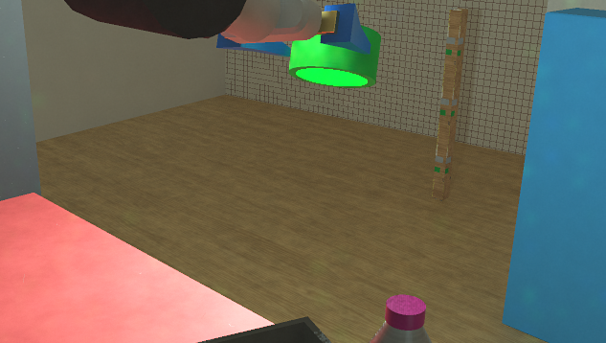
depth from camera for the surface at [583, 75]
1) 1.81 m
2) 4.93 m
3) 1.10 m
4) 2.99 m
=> 1
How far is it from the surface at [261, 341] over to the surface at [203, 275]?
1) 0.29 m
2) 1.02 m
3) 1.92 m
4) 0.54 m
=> 3
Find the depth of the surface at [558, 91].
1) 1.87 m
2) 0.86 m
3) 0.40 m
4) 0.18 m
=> 1
